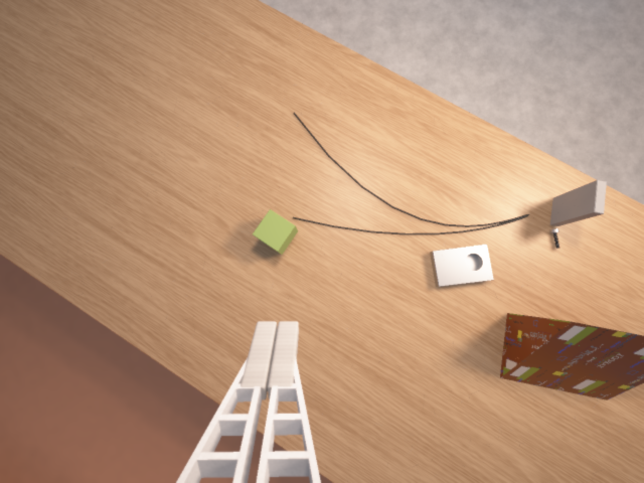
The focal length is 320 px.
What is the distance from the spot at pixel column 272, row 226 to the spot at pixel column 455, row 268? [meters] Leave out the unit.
0.279

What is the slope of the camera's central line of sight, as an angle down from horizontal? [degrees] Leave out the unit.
81

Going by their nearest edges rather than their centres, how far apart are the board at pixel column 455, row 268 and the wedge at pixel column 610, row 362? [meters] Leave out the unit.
0.054

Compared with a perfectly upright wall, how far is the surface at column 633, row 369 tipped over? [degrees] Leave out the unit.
37

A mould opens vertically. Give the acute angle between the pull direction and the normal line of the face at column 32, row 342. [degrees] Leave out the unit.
90

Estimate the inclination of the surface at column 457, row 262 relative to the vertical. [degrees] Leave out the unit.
90

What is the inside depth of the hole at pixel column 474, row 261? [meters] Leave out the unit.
0.012

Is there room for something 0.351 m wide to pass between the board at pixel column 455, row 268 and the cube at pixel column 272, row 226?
No.

